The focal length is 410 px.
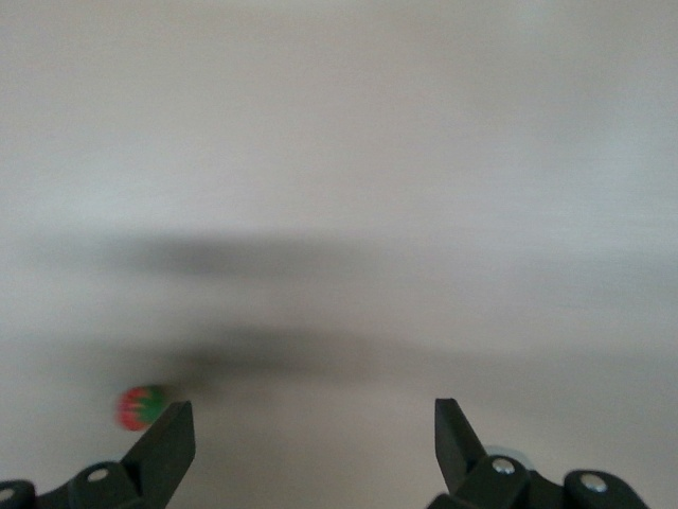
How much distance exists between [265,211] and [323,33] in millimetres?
129

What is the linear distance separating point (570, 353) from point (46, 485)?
41.8 centimetres

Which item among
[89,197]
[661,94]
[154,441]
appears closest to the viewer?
[154,441]

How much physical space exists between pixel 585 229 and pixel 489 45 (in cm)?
13.5

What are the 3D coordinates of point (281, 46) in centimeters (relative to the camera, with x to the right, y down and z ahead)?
(-4.2, -14.6, 28.4)

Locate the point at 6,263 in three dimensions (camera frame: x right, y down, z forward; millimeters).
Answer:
(-270, 6, 328)

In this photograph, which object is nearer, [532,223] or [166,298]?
[532,223]

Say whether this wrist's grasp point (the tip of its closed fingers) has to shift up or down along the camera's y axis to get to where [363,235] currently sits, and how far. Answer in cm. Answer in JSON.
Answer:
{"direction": "up", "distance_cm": 7.4}

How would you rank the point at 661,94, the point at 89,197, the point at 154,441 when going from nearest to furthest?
the point at 154,441 < the point at 661,94 < the point at 89,197

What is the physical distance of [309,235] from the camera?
0.290 metres

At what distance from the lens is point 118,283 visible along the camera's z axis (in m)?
0.314

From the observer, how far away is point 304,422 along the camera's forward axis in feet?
0.981

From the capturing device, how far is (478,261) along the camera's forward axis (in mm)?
275

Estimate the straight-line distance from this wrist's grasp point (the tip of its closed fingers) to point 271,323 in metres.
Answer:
0.140

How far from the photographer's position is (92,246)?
1.035ft

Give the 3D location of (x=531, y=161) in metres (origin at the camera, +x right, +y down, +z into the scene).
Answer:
(0.124, -0.062, 0.267)

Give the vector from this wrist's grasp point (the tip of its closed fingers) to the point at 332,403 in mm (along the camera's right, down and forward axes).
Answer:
(4, 47, 132)

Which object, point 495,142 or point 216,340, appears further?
point 216,340

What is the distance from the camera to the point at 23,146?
31.9 centimetres

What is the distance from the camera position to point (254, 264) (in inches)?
11.69

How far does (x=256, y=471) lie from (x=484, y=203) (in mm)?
256

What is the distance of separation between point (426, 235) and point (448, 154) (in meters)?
0.056

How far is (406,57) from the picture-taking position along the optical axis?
273 mm

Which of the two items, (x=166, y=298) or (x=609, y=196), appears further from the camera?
(x=166, y=298)

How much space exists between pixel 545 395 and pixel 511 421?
0.029 metres

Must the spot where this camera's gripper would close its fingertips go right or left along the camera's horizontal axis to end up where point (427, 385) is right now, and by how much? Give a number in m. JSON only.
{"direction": "right", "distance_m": 0.071}

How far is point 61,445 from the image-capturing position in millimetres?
330
